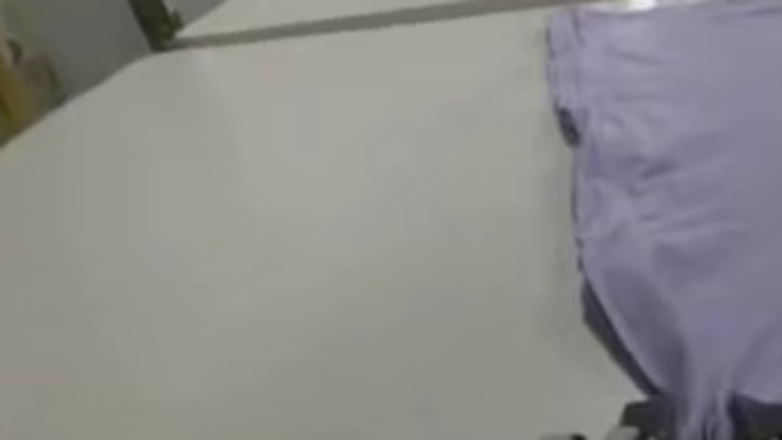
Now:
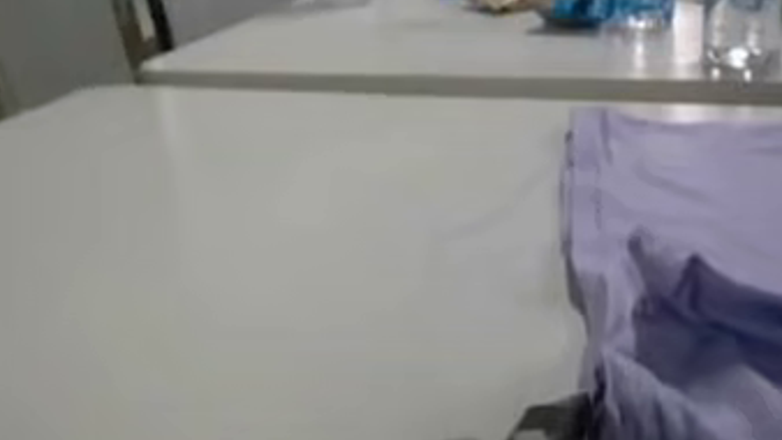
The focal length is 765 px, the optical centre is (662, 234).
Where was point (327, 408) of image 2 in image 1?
[392, 228]
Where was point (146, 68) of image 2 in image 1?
[179, 36]
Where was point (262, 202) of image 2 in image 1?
[308, 117]
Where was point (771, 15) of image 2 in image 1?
out of view
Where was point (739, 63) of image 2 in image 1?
out of view
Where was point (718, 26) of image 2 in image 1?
out of view
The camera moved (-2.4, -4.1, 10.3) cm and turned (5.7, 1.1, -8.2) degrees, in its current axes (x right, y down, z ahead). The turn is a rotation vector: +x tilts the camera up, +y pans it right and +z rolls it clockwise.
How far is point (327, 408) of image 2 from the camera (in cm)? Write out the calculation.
Same point in image 1: (392, 228)
Lens distortion: small
Corrected for the turn = (392, 228) rotated by (-5.7, -1.1, 8.2) degrees = (373, 264)
Shift in y = 264 - 408 = -144 px
Pixels from centre = 264 - 234 = 30 px
Depth = (focal length · move down - pixels from centre · move ahead) / shift = (765 · (-4.1) - 30 · 10.3) / (-144) = (-3136.5 - 309) / (-144) = -3445.5 / (-144) = 23.9 cm
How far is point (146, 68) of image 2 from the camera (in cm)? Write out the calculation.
Same point in image 1: (179, 36)
Lens distortion: small
Corrected for the turn = (179, 36) rotated by (-5.7, -1.1, 8.2) degrees = (198, 47)
Shift in x = 198 - 146 = 52 px
Pixels from centre = 198 - 662 = -464 px
Depth = (focal length · move right - pixels from centre · move ahead) / shift = (765 · (-2.4) - (-464) · 10.3) / 52 = (-1836 - (-4779.2)) / 52 = 2943.2 / 52 = 56.6 cm
